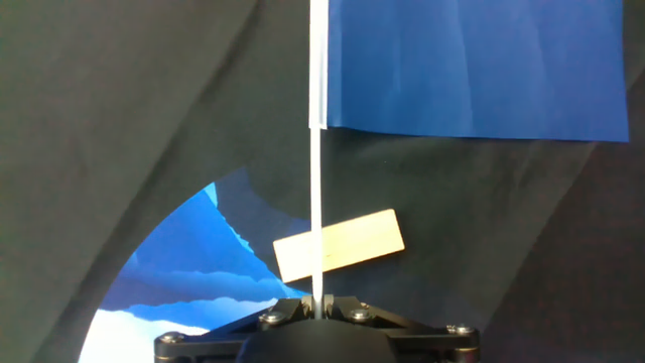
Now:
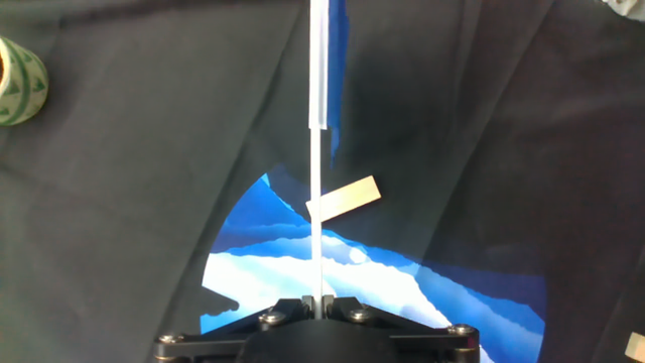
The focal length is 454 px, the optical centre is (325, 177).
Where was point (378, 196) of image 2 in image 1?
[400, 246]
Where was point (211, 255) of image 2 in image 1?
[99, 313]
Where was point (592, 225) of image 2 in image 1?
out of view
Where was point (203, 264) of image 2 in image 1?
[84, 326]
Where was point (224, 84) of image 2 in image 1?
[162, 23]
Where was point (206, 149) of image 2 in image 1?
[116, 129]
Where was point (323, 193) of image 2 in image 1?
[306, 228]
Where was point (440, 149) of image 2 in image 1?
[515, 179]
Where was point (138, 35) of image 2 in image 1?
out of view
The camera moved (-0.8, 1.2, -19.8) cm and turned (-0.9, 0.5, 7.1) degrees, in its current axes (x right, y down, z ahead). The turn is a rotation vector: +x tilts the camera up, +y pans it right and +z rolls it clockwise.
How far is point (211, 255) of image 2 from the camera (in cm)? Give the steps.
Same point in image 1: (99, 313)
Lens distortion: small
Corrected for the turn = (99, 313) rotated by (0.9, -0.5, -7.1) degrees = (113, 333)
Shift in x = 113 − 211 = -98 px
Pixels from centre = 113 − 325 = -212 px
Depth = (focal length × move right − pixels from centre × move ahead) / shift = (454 × (-0.8) − (-212) × (-19.8)) / (-98) = (-363.2 − 4197.6) / (-98) = -4560.8 / (-98) = 46.5 cm
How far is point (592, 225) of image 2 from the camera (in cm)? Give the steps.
Same point in image 1: out of view, so can't triangulate
Depth ≈ 47.9 cm
